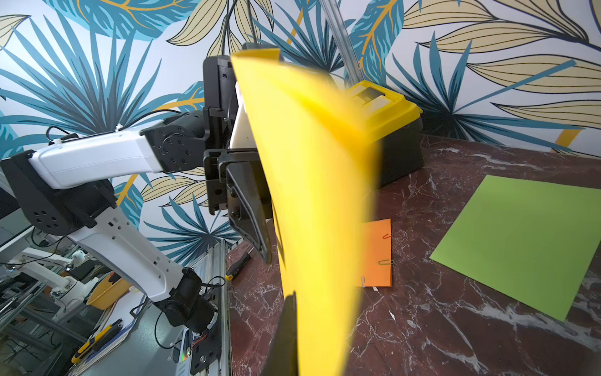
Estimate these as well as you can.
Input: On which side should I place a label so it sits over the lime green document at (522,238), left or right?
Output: right
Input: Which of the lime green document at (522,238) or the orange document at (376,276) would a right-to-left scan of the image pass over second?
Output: the orange document
